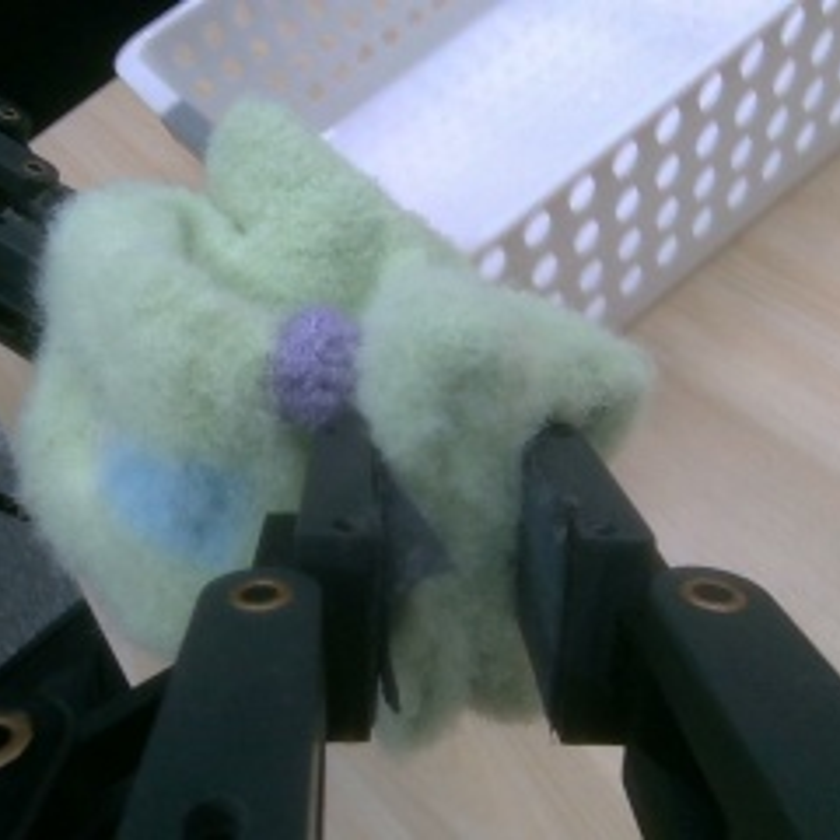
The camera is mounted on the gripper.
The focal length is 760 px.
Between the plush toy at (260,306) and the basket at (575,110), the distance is 26.4 centimetres.
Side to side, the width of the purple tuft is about 1.0 centimetres.
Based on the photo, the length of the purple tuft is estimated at 1.5 centimetres.
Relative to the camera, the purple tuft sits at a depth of 9.1 centimetres.
